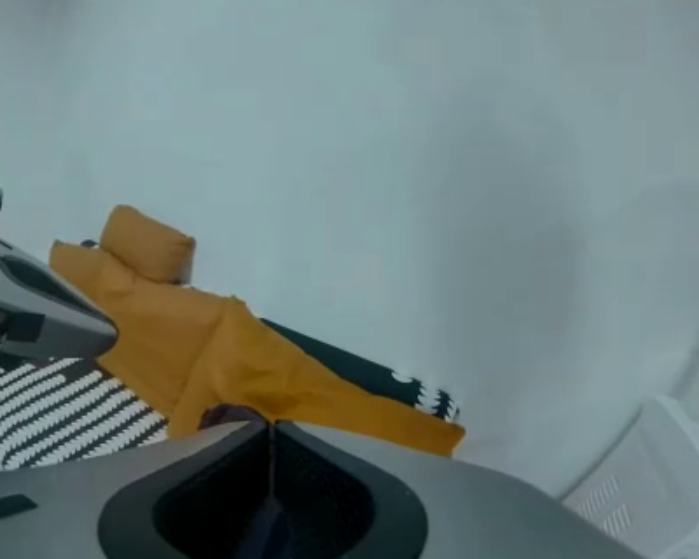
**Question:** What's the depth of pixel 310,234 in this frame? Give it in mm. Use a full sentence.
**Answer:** Pixel 310,234 sits 567 mm from the camera.

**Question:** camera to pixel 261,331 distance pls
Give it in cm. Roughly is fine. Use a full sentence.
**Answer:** From where the picture was taken, pixel 261,331 is about 49 cm away.

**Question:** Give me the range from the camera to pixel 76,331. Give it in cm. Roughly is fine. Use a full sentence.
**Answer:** Looking through the camera, pixel 76,331 is about 10 cm away.

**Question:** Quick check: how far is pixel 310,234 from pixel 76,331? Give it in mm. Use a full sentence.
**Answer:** A string stretched from pixel 310,234 to pixel 76,331 would measure 493 mm.

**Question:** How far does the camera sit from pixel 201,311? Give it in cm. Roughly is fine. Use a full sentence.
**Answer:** From the lens, pixel 201,311 is about 51 cm away.

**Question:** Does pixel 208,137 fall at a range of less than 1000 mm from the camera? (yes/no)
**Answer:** Yes.

